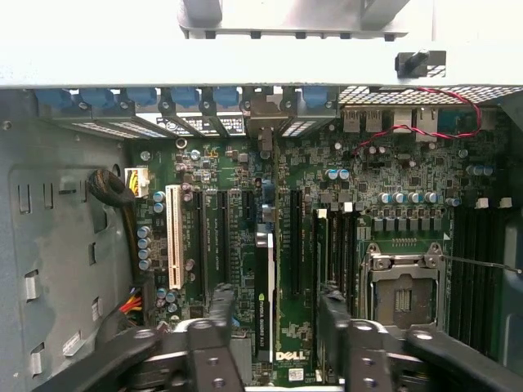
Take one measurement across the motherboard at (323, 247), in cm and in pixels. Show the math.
Real span ≈ 27.0 cm
Endpoints: (147, 273), (454, 228)
Span in the image = √((454 − 147)² + (273 − 228)²) = 310 px
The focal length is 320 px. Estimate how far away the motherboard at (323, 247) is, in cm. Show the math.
Depth = focal length × real span ÷ span in the image = 320 × 27.0 ÷ 310 = 27.9 cm
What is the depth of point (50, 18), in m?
0.269
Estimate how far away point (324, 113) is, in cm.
16.2
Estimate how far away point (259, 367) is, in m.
0.286
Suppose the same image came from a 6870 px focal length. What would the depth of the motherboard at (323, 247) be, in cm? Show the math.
Depth = focal length × real span ÷ span in the image = 6870 × 27.0 ÷ 310 = 598.4 cm
